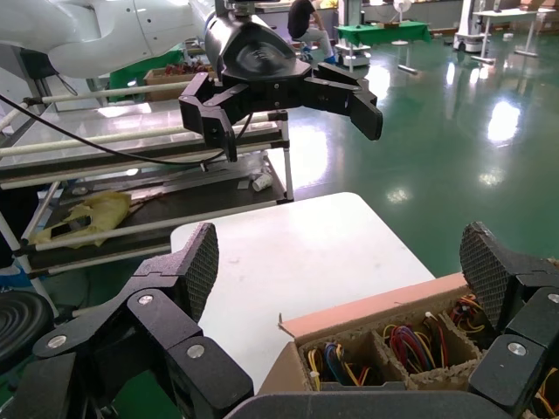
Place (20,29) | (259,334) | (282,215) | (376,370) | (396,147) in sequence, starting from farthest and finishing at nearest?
(396,147) → (282,215) → (259,334) → (20,29) → (376,370)

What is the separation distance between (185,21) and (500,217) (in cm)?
234.3

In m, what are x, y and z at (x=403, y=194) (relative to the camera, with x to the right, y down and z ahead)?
(0.879, -0.107, 2.616)

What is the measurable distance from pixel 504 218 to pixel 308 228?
1.79 m

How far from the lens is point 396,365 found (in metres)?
0.40

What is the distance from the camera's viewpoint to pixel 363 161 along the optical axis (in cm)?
307.0

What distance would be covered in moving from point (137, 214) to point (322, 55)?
5.38 m

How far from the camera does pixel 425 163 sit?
9.782 feet

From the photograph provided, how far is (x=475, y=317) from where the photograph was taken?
0.46 metres

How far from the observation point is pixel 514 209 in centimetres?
235.6

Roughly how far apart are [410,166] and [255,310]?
2461mm

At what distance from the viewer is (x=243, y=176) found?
204.1 centimetres

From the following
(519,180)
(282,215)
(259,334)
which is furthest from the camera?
(519,180)

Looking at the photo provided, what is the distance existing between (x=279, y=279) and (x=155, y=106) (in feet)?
4.41

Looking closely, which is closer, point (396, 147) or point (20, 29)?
point (20, 29)

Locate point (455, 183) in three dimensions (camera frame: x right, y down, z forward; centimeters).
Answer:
(129.2, -18.9, 268.7)

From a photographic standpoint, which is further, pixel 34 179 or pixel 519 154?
pixel 519 154

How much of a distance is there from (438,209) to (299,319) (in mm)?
2186

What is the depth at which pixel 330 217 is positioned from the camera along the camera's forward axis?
1.12 metres

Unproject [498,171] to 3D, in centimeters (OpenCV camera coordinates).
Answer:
(168.3, -29.3, 278.5)

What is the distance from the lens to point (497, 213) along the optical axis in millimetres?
2338

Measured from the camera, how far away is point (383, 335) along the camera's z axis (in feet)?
1.46

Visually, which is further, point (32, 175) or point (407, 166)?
point (407, 166)
